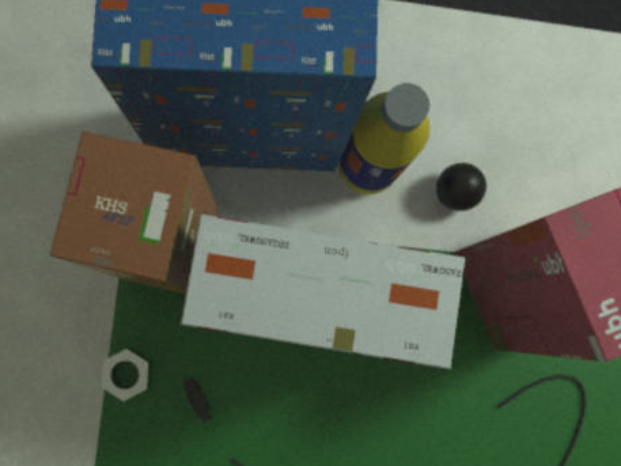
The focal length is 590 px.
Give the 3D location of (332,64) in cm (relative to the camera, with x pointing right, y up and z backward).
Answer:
(1.2, 9.6, -34.6)

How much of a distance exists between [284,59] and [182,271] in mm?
151

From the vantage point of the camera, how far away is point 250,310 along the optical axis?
0.328 metres

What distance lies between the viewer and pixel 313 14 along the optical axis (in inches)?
13.79

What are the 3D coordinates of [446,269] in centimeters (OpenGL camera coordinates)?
(7.6, -2.1, -34.0)

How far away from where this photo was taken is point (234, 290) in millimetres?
329

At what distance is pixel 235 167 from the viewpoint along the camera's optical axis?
1.797 feet

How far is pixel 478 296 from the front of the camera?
20.86 inches

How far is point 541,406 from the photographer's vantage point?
0.534 m

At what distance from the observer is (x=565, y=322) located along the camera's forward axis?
39.7cm

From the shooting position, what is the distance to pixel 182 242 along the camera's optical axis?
370mm

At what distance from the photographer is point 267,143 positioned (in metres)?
0.473

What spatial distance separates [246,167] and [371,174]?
0.405 ft

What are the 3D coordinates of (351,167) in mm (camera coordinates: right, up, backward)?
(33, 54, -507)

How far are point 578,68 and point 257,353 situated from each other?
0.401 m
